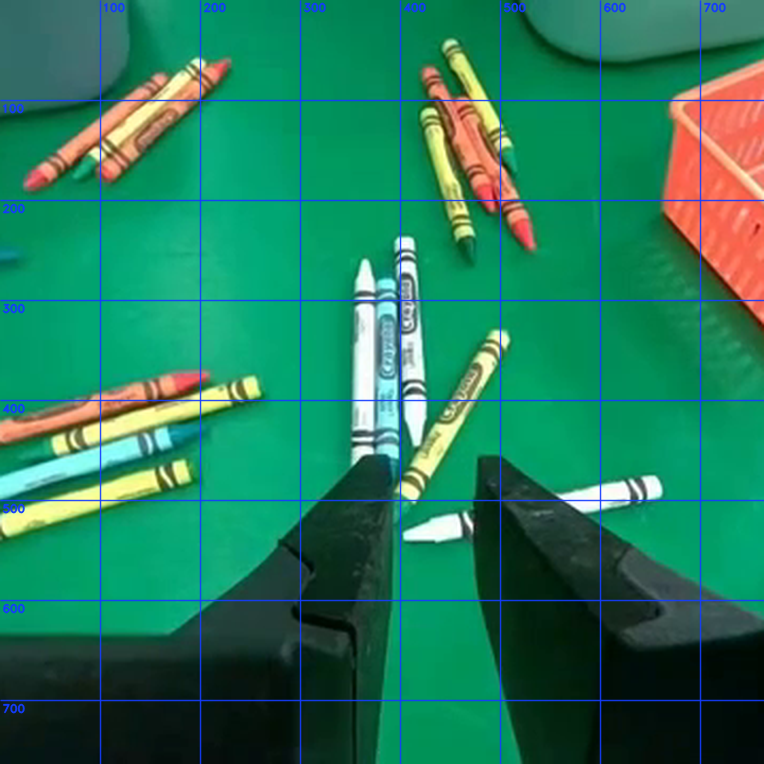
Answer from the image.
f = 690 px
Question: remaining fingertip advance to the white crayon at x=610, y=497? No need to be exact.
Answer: Roughly 12 centimetres.

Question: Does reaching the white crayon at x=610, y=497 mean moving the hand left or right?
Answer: Right.

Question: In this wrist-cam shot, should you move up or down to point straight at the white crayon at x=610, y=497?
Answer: Down.

